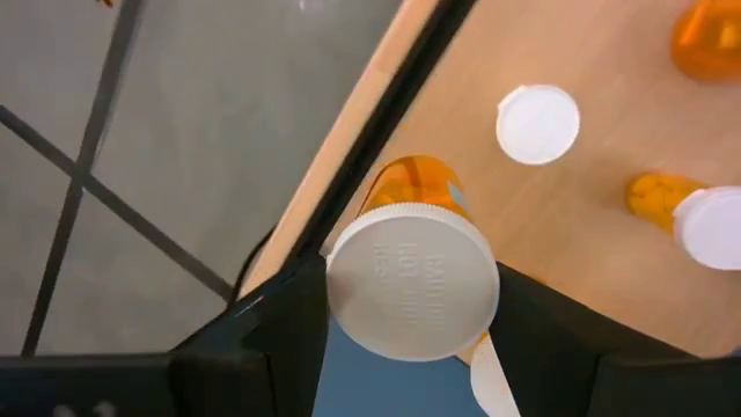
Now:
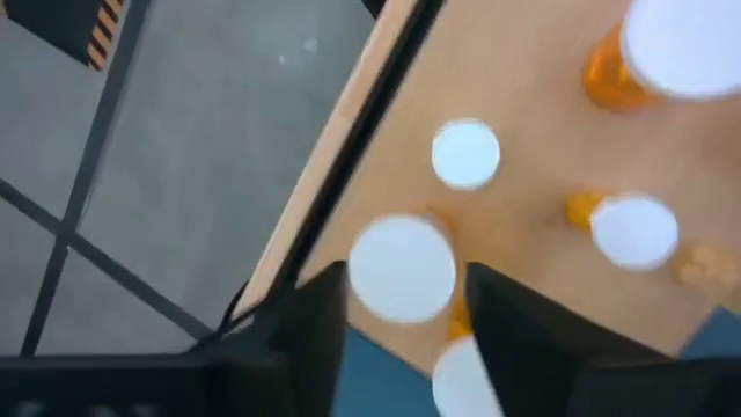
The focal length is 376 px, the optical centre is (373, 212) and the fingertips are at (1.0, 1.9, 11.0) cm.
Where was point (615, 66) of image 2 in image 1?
[719, 25]
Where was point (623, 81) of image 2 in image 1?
[728, 45]
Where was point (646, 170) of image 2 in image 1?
[733, 156]
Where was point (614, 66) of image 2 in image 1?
[717, 25]
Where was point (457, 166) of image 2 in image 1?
[527, 139]
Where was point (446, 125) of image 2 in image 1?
[517, 88]
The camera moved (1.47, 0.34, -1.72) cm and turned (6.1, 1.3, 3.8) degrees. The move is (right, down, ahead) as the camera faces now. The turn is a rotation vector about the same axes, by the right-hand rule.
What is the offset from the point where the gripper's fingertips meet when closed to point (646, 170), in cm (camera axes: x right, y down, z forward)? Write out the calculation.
Match in image 1: (733, 156)
Lens distortion: small
Corrected for the turn = (733, 156) rotated by (-6.1, -1.3, -3.8) degrees = (709, 175)
Parallax in x = 709 − 646 = 63 px
Pixels from centre = 709 − 373 = 336 px
Depth = (focal length × move right − pixels from centre × move ahead) ÷ parallax = (376 × 1.47 − 336 × (-1.72)) ÷ 63 = (552.72 − (-577.92)) ÷ 63 = 1130.64 ÷ 63 = 17.9 cm
Right of the camera ≈ 13.2 cm
Down from the camera ≈ -2.0 cm
From the fingertips = (right, down, depth) − fingertips = (13.2, -2.0, 17.9) − (1.0, 1.9, 11.0) = (12.2, -3.9, 6.9) cm
If I closed now, would that point be between the fingertips? no
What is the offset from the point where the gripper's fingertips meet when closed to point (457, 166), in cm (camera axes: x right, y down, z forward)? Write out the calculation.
Match in image 1: (527, 139)
Lens distortion: small
Corrected for the turn = (527, 139) rotated by (-6.1, -1.3, -3.8) degrees = (511, 171)
Parallax in x = 511 − 457 = 54 px
Pixels from centre = 511 − 373 = 138 px
Depth = (focal length × move right − pixels from centre × move ahead) ÷ parallax = (376 × 1.47 − 138 × (-1.72)) ÷ 54 = (552.72 − (-237.36)) ÷ 54 = 790.08 ÷ 54 = 14.6 cm
Right of the camera = (x − centre x) × depth ÷ focal length = (457 − 373) × 14.6 ÷ 376 = 3.3 cm
Down from the camera = (y − centre y) × depth ÷ focal length = (166 − 212) × 14.6 ÷ 376 = -1.8 cm
From the fingertips = (right, down, depth) − fingertips = (3.3, -1.8, 14.6) − (1.0, 1.9, 11.0) = (2.3, -3.7, 3.6) cm
If I closed now, would that point be between the fingertips? no
